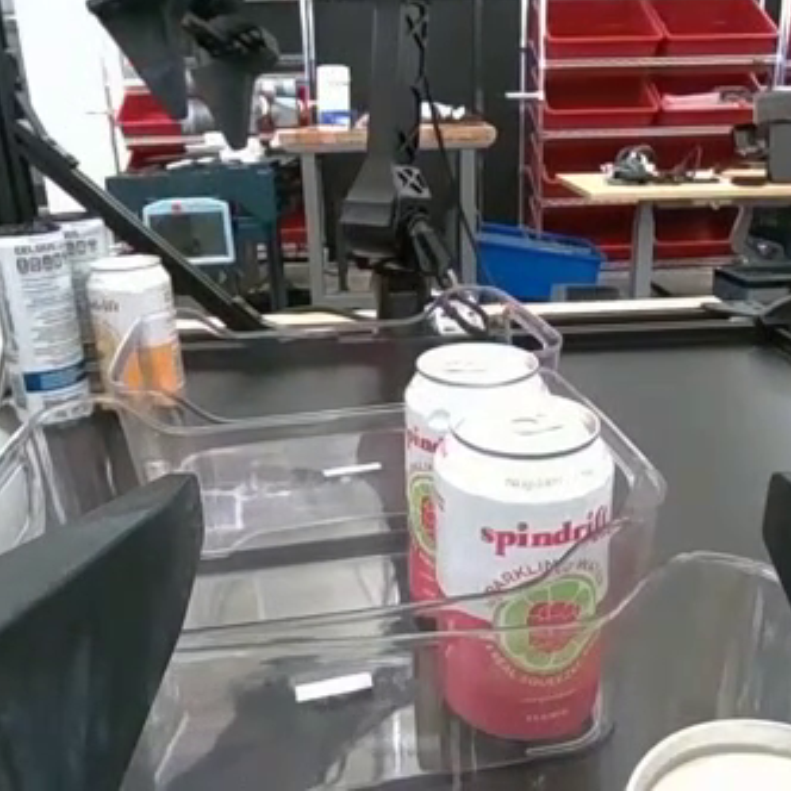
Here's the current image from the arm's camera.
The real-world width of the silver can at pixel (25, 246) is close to 5.3cm.
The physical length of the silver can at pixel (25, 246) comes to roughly 13.2cm.
